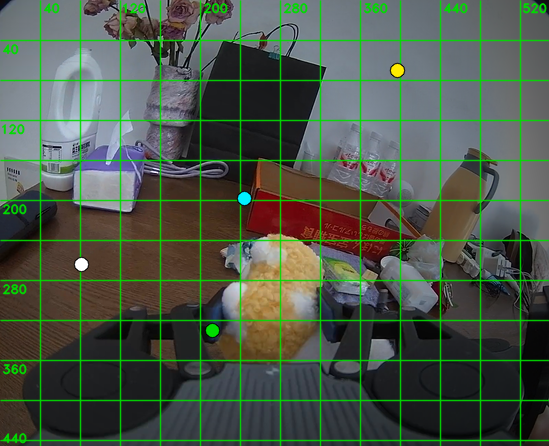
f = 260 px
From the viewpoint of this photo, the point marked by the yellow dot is 57.0 centimeters away.
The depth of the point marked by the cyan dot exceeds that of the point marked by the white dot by 29.4 centimeters.
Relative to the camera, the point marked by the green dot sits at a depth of 10.1 centimeters.
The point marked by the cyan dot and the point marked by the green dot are 43.1 centimeters apart.
